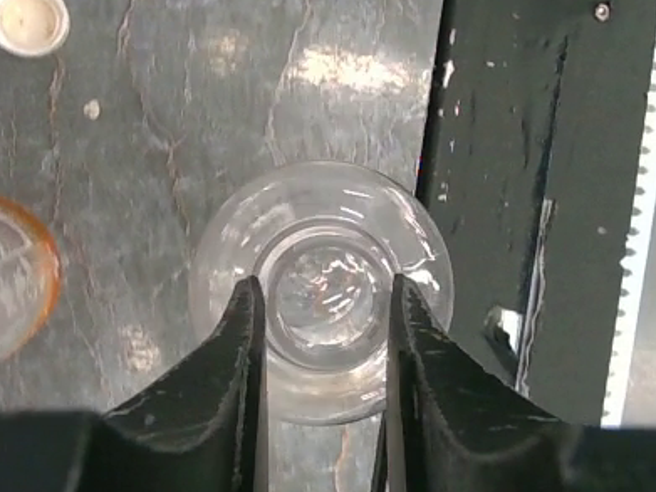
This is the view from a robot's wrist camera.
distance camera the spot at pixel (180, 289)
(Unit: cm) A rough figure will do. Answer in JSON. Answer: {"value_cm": 30}
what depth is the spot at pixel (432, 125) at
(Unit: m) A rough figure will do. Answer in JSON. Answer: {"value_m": 0.31}
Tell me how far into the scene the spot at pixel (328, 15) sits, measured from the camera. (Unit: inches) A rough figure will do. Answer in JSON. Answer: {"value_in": 12}
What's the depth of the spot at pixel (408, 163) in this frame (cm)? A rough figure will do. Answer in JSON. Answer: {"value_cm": 31}
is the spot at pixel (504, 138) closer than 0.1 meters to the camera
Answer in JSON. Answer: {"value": false}
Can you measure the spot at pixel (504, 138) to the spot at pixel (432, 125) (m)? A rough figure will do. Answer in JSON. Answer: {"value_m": 0.04}
